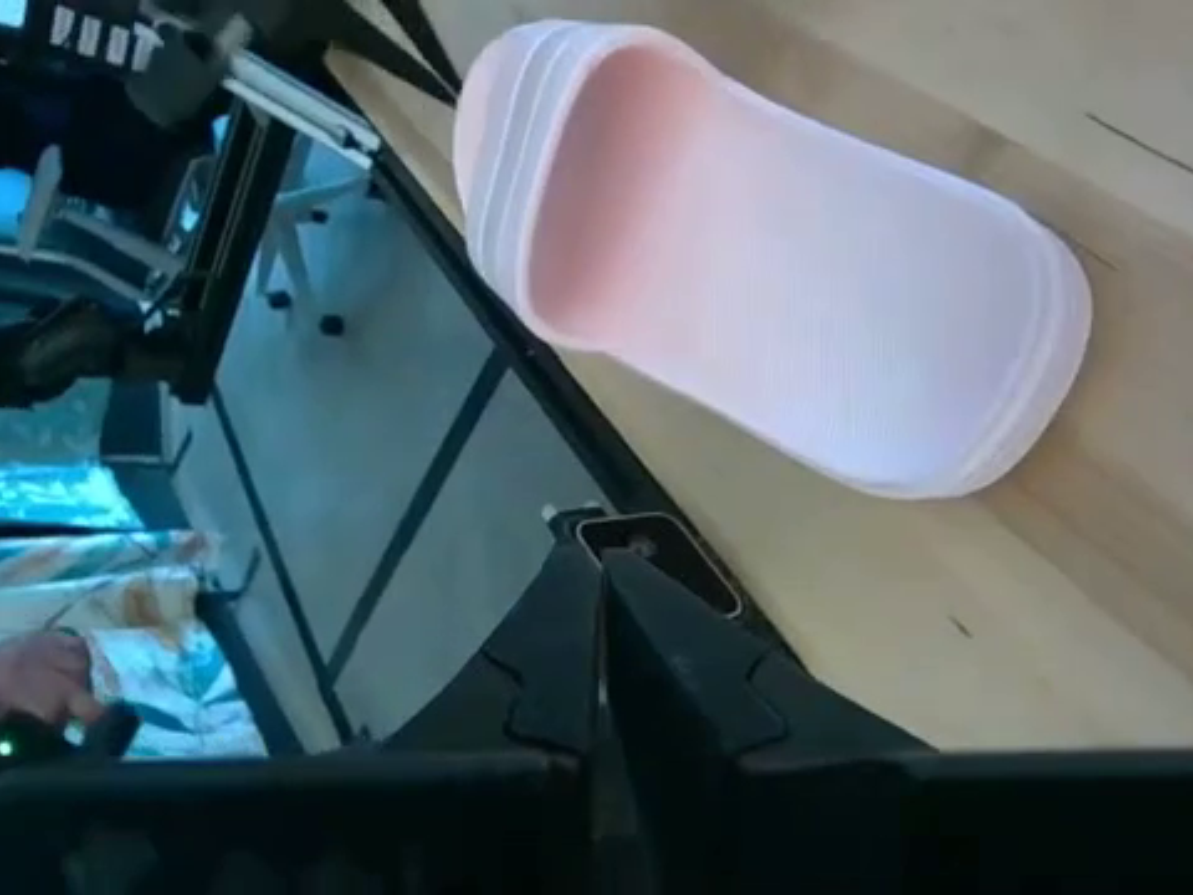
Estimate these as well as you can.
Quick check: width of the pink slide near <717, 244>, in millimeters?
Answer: 82 mm.
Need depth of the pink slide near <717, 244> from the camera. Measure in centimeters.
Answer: 23.6 cm.
